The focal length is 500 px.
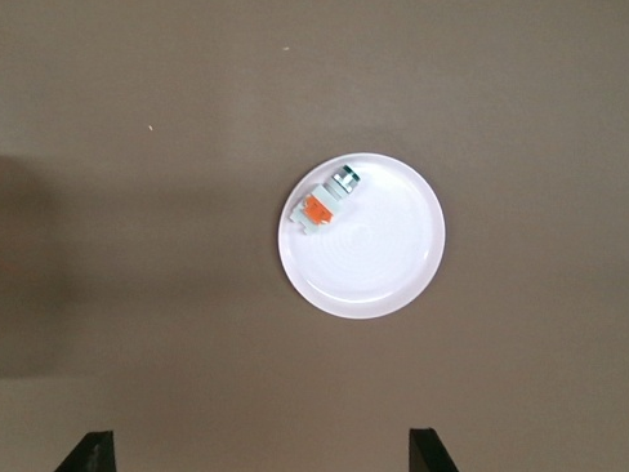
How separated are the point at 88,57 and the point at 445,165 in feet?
1.320

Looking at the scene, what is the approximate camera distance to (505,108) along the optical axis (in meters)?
0.561

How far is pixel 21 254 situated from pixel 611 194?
677 mm

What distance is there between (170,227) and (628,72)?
1.749ft

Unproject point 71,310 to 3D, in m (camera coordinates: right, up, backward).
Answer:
(-0.282, -0.086, -0.562)

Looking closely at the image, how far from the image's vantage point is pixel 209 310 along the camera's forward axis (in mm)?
573

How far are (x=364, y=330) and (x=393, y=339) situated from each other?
3.8 centimetres

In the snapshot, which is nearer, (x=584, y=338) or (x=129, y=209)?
(x=129, y=209)

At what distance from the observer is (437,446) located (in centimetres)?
13.3

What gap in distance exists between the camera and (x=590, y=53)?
0.558m

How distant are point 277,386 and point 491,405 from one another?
26.6 cm

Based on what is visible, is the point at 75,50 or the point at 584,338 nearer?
the point at 75,50

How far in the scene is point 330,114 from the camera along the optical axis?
1.803 feet

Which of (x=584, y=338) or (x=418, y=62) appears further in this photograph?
(x=584, y=338)

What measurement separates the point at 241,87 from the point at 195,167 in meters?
0.099

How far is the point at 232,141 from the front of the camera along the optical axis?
546 mm

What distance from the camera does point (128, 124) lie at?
1.757 ft

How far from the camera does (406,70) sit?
1.796ft

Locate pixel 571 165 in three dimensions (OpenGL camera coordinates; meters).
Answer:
(0.290, 0.079, -0.576)

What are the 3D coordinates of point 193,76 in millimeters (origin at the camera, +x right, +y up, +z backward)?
(-129, 169, -533)

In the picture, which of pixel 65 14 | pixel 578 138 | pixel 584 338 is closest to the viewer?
pixel 65 14

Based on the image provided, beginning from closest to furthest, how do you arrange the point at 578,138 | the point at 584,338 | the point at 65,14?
the point at 65,14 < the point at 578,138 < the point at 584,338

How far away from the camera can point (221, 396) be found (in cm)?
59.0
